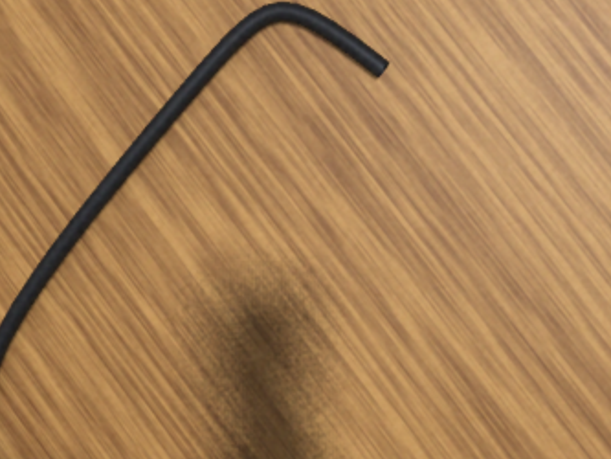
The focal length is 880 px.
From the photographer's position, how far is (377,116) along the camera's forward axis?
31.8 centimetres

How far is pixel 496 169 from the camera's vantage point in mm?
312

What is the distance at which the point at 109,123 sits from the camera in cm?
33.8

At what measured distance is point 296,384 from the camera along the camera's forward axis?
1.081 feet
